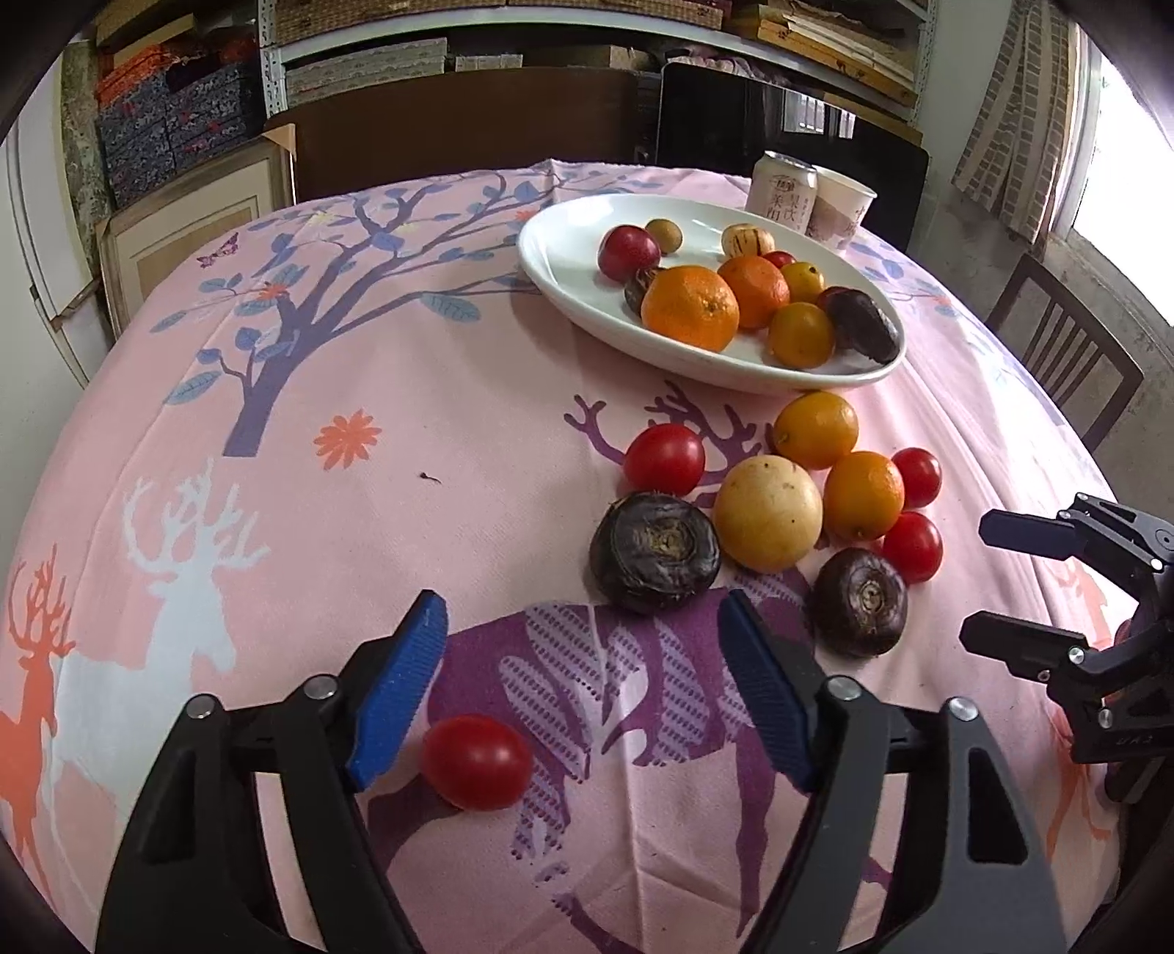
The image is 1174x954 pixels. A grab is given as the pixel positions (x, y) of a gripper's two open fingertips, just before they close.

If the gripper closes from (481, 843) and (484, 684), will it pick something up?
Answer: Yes

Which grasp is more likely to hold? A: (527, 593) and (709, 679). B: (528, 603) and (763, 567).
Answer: B

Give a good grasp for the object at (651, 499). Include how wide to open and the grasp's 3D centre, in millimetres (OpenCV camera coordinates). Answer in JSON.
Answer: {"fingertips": [[567, 528], [735, 604]], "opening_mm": 64, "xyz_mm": [24, 28, 149]}

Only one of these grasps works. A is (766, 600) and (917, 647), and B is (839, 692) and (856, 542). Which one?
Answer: A

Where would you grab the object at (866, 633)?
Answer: [[808, 542], [891, 681]]

